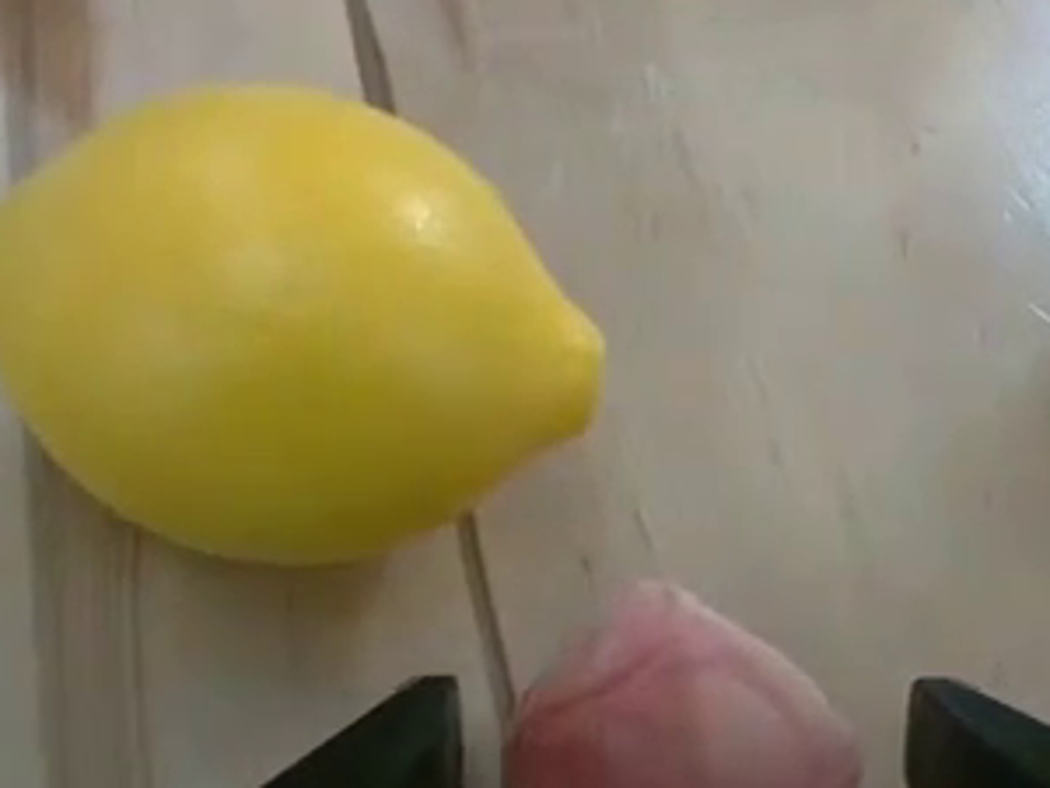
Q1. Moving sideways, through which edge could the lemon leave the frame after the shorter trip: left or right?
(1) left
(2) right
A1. (1)

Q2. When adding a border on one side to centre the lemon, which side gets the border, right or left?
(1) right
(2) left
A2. (2)

